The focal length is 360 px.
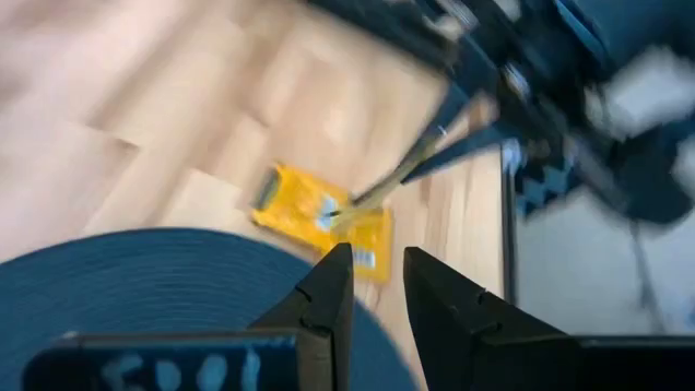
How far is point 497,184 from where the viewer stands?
16.99 inches

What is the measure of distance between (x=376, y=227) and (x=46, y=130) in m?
0.271

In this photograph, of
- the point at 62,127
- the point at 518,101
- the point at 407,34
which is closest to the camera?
the point at 518,101

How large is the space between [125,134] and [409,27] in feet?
1.218

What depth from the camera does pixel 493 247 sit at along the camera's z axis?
0.380m

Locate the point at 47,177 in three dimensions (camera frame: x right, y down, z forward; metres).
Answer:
(-0.211, -0.013, 0.249)

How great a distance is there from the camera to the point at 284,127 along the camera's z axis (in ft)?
1.140

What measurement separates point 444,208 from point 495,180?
0.100 metres

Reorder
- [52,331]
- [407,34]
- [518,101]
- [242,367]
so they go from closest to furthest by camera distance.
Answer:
[242,367]
[518,101]
[52,331]
[407,34]

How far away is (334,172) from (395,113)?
12.4 cm

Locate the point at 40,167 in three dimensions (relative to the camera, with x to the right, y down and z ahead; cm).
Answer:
(-21.7, -2.0, 25.0)

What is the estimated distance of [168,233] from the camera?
0.260 meters

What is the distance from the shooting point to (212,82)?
339 millimetres

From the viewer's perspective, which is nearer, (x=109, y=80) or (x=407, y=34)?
(x=109, y=80)

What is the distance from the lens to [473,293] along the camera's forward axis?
0.073m

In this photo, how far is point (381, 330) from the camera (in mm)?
288

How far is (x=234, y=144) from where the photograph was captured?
31.7 centimetres

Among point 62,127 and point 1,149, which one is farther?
point 62,127

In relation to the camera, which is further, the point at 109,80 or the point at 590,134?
the point at 109,80

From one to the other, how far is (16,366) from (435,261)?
247 mm

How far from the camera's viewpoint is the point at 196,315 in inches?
9.56

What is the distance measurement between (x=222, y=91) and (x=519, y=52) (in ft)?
0.872

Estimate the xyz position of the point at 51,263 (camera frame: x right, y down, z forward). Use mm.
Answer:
(-189, 44, 225)
